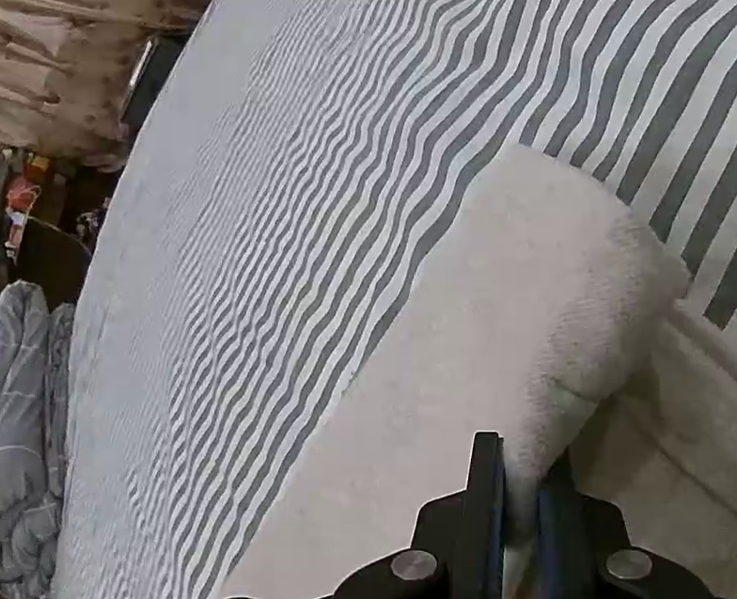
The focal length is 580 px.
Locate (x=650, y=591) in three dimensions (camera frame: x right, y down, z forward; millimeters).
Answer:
(36, 41, 65)

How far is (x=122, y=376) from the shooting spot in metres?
0.747

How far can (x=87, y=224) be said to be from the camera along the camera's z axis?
2.931 meters

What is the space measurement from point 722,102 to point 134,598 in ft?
2.185

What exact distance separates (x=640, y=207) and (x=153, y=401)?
1.748 feet

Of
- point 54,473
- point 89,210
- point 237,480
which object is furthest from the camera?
point 89,210

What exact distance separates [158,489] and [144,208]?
0.580 metres

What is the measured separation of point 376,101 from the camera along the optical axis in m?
0.347

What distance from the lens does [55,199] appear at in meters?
2.858

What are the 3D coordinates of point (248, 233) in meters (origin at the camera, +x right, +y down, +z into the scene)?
(-0.099, -0.052, 0.463)

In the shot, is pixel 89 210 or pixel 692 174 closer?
pixel 692 174

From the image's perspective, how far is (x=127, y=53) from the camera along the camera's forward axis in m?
2.943

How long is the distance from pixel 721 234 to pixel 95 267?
4.777ft

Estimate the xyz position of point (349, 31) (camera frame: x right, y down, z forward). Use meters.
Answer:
(-0.025, -0.212, 0.431)

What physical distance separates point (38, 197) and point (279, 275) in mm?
3029

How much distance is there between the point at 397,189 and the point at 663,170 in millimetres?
150

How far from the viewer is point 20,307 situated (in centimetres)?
153.9

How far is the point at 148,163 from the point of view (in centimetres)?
108.7

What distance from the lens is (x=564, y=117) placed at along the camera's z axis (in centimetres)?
21.6

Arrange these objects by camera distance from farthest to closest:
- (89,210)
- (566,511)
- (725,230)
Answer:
(89,210) > (725,230) > (566,511)

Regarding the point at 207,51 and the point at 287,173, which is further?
the point at 207,51

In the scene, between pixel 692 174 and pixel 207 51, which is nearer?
pixel 692 174

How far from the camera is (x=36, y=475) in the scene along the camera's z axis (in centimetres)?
112.0
